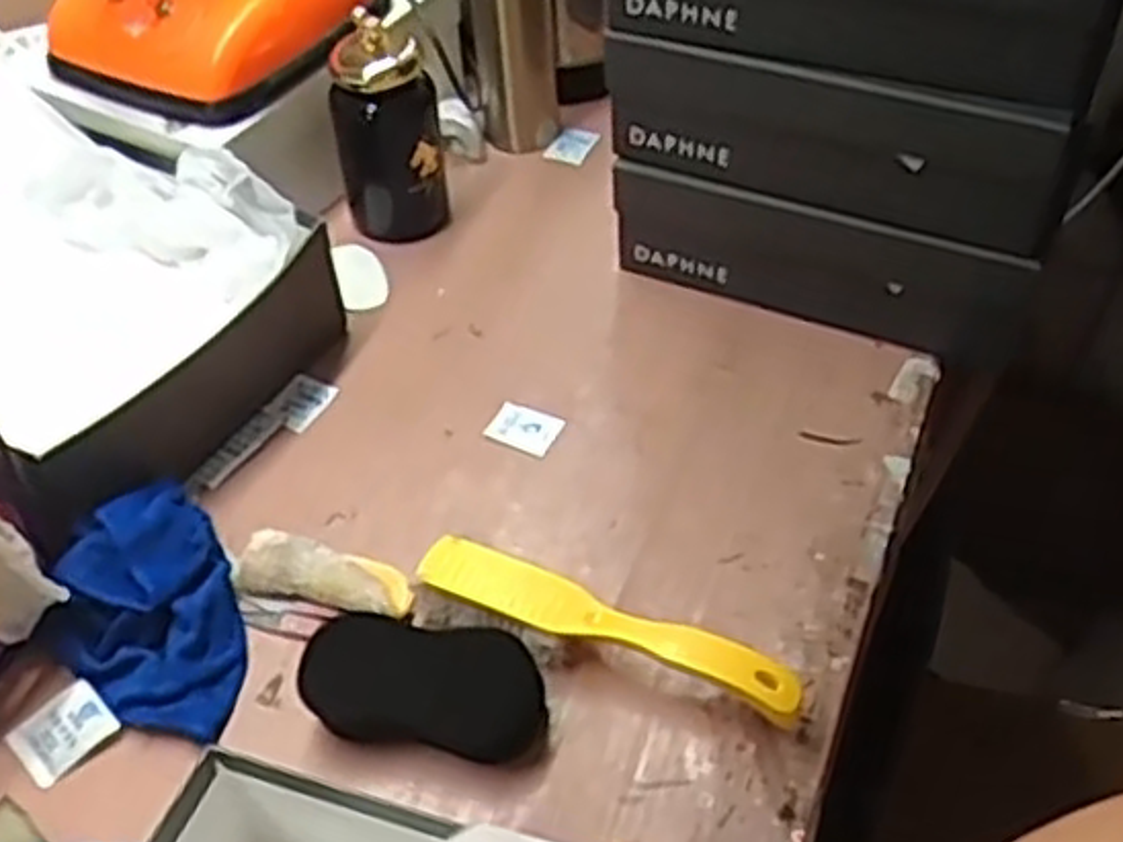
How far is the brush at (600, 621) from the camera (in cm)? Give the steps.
Opposite edges: (425, 551), (805, 701)
Real span across the view: about 22.6 cm
Apparent span = sqrt((805 - 425)^2 + (701 - 551)^2) = 409 px
Focal length: about 1260 px
Depth = focal length * real span / apparent span = 1260 * 22.6 / 409 = 69.6 cm
